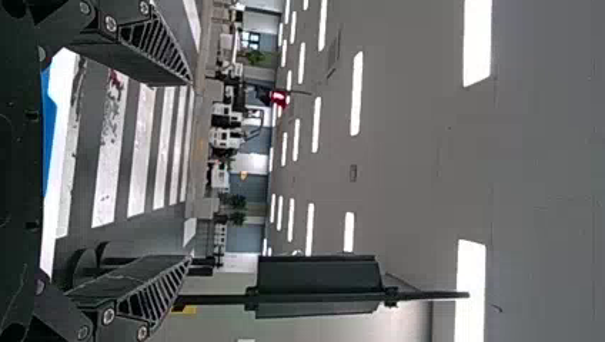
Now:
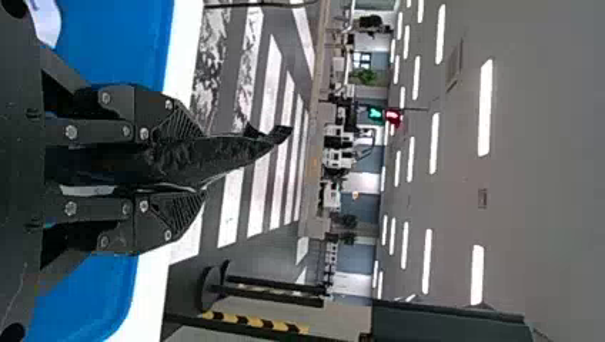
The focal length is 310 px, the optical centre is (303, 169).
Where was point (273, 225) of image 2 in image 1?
[156, 206]
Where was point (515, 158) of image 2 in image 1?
[377, 138]
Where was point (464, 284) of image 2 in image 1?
[339, 247]
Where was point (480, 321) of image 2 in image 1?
[341, 263]
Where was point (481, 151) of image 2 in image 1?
[353, 132]
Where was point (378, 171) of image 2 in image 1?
[266, 152]
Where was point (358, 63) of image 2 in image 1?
[247, 43]
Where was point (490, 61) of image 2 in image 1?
[360, 54]
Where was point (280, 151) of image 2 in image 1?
[163, 129]
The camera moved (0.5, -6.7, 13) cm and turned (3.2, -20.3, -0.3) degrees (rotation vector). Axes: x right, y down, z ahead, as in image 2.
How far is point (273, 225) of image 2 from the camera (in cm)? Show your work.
In image 1: (156, 206)
Lens distortion: small
With the camera's turn undone = (156, 206) rotated by (-3.2, 20.3, 0.3) degrees = (275, 219)
Parallax in y = 219 - 225 = -6 px, too small to triangulate
Estimated depth ≈ 417.0 cm
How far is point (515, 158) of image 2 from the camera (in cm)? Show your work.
In image 1: (377, 138)
Lens distortion: small
With the camera's turn undone = (377, 138) rotated by (-3.2, 20.3, 0.3) degrees = (509, 153)
Parallax in x = 509 - 515 = -6 px, too small to triangulate
Estimated depth ≈ 318.3 cm
